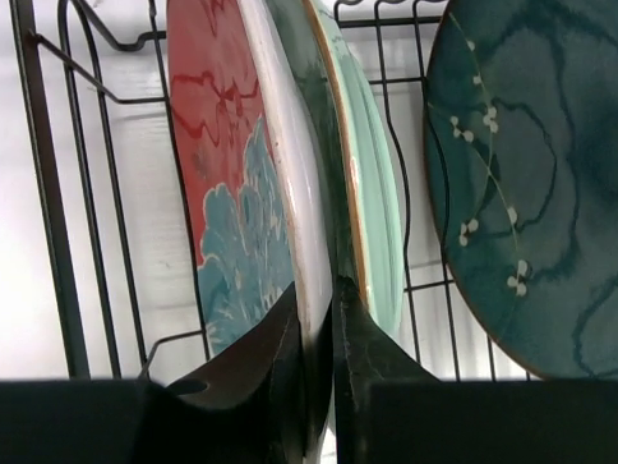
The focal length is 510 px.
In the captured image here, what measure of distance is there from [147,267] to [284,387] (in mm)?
239

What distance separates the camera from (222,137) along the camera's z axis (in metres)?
0.209

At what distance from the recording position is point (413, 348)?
1.103 ft

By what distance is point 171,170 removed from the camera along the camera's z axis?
0.967 feet

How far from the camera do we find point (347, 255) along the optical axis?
129 mm

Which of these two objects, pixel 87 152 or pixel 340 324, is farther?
pixel 87 152

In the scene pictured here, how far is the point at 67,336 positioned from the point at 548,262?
0.209 m

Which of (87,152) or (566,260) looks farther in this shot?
(87,152)

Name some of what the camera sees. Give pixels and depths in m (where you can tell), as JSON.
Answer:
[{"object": "teal flower", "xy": [239, 238]}, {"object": "pale green plate", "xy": [370, 206], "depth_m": 0.128}]

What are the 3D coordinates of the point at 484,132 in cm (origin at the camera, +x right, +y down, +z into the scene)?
(9.8, -5.6, 27.6)

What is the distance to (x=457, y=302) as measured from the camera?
343 mm

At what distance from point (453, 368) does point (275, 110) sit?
0.958ft

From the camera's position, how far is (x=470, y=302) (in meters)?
0.302

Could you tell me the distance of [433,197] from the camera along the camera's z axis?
32.7cm

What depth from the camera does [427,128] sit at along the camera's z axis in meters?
0.323

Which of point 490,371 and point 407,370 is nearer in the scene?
point 407,370

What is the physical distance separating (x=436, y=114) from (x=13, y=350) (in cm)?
27.8

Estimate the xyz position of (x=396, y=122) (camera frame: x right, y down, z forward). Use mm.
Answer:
(57, -72, 325)
